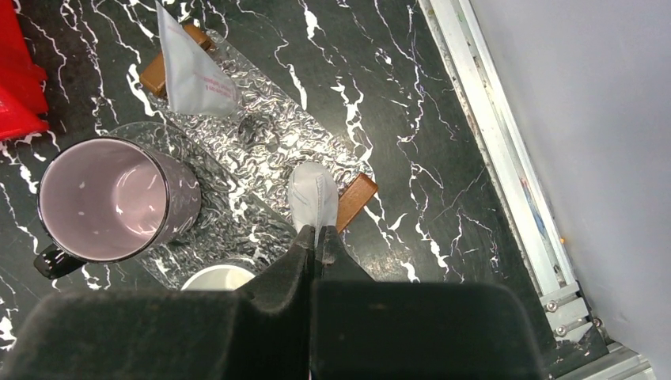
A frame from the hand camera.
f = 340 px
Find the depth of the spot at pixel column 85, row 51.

12.6 inches

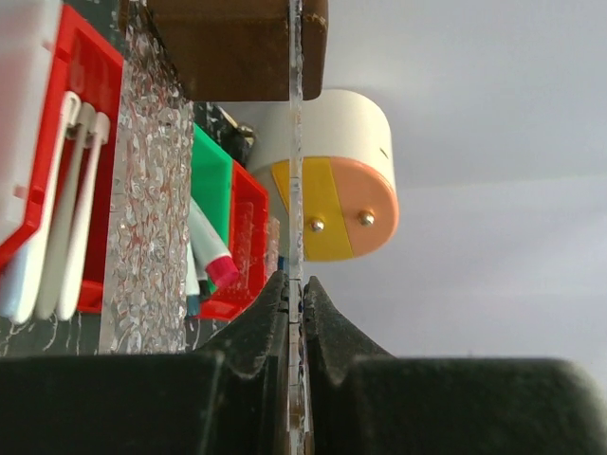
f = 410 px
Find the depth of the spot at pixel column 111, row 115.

13.7 inches

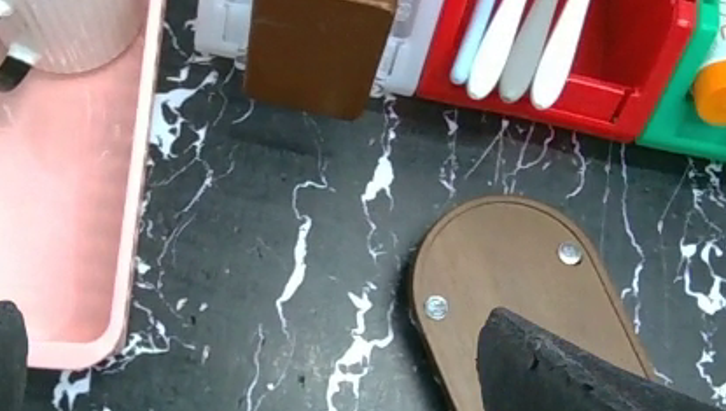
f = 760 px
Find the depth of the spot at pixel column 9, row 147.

15.2 inches

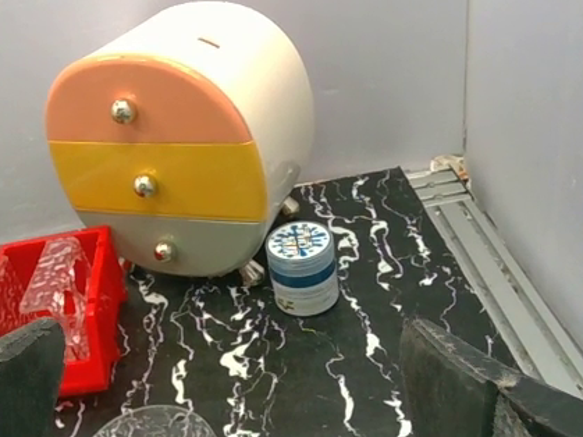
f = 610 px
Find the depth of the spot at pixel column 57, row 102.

21.8 inches

